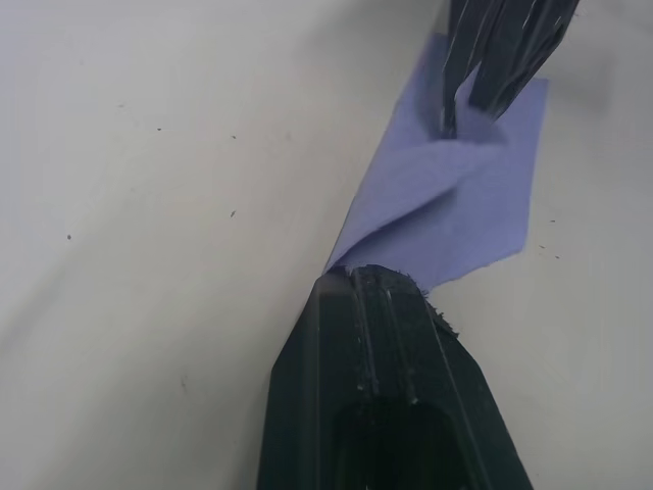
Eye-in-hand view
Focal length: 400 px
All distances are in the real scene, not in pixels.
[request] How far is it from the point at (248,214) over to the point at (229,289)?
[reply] 2.2 centimeters
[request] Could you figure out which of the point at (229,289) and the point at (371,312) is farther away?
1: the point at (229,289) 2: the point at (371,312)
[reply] 1: the point at (229,289)
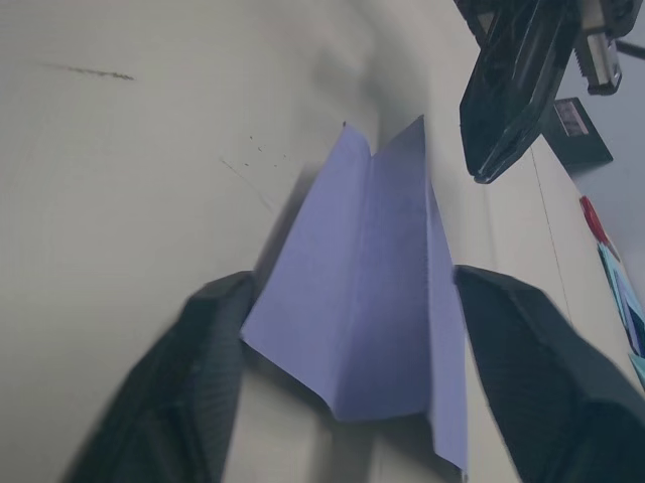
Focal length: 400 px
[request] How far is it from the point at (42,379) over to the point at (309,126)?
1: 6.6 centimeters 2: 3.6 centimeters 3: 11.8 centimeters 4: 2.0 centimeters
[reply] 3: 11.8 centimeters
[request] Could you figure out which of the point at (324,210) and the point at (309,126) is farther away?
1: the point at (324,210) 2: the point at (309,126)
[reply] 2: the point at (309,126)
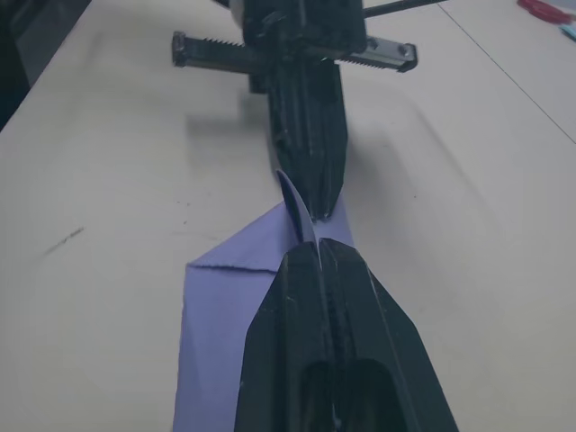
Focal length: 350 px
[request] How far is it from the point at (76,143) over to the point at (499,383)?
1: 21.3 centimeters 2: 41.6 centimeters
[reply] 1: 21.3 centimeters
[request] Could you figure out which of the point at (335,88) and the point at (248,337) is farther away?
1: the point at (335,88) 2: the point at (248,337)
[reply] 1: the point at (335,88)
